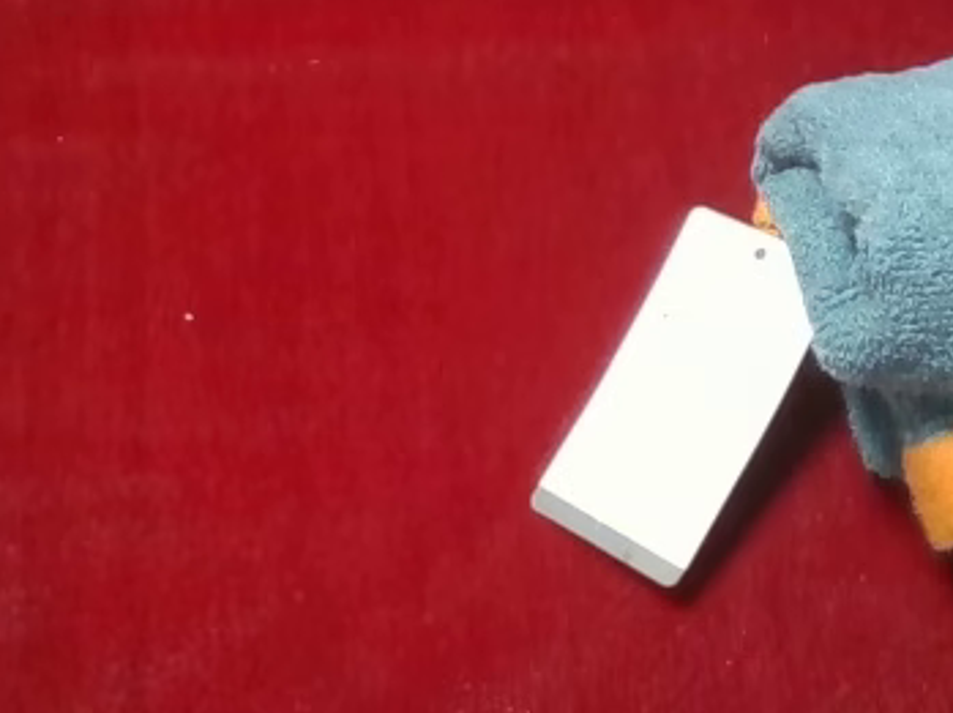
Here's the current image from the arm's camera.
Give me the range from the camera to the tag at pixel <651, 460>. approx. 37.0 cm
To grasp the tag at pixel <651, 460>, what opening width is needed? approx. 3.8 cm
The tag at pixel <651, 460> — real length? approx. 8.0 cm
